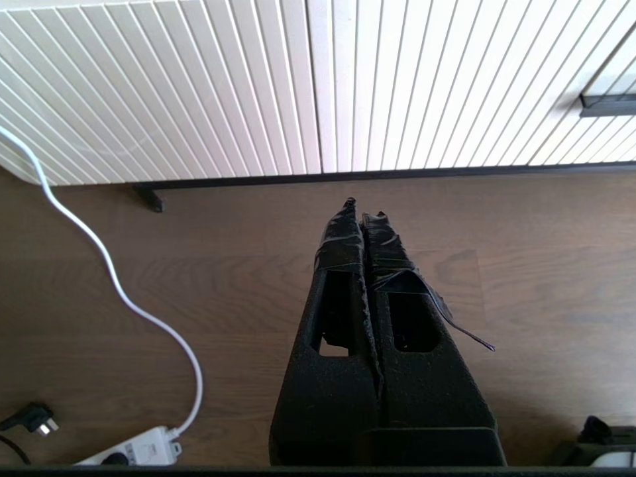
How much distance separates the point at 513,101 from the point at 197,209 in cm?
53.6

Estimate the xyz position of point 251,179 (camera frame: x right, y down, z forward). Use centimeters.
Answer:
(-11.6, -10.4, 75.5)

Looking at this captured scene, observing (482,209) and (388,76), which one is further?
(482,209)

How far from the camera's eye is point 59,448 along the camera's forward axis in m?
0.650

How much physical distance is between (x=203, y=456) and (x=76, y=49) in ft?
1.803

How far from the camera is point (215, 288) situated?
2.367 feet

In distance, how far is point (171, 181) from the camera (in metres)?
0.733

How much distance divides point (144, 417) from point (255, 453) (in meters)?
0.183

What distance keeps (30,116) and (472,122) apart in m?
0.529

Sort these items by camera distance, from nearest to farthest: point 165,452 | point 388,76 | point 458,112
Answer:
point 388,76 → point 458,112 → point 165,452

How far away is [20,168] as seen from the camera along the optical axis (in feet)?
1.993

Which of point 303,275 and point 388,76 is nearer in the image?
point 388,76

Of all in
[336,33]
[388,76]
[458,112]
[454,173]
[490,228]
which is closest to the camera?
[336,33]

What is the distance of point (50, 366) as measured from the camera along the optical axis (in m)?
0.695

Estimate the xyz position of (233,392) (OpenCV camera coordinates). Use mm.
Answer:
(-129, 236, 657)

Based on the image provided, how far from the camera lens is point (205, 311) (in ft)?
2.319

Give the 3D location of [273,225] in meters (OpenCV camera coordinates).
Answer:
(-0.078, -0.023, 0.761)

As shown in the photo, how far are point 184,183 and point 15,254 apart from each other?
334 millimetres

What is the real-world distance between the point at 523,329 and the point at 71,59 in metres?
0.696

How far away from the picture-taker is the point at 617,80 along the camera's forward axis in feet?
1.532

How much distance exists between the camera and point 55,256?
75.5 cm

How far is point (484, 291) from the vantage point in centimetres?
69.9

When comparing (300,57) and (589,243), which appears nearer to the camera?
(300,57)
